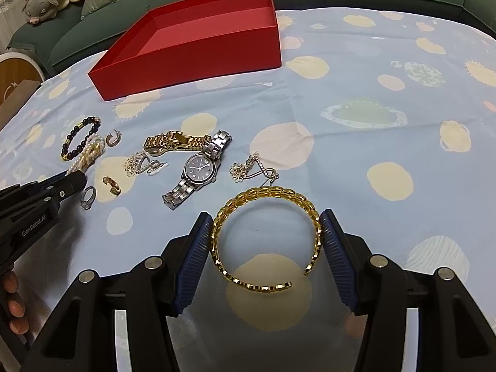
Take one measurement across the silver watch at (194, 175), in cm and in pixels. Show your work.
Physical size ≈ 5.9 cm
Opposite edges: (164, 203), (223, 149)
Size in the image = √((223 - 164)² + (203 - 149)²) = 80 px
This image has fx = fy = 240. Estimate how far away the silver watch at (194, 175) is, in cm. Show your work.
Depth = focal length · physical size / size in the image = 240 · 5.9 / 80 = 17.7 cm
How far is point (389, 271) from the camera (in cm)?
6.6
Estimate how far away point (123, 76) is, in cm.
24.3
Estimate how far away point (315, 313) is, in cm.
10.5
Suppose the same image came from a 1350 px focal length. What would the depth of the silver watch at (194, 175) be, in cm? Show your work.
Depth = focal length · physical size / size in the image = 1350 · 5.9 / 80 = 99.6 cm
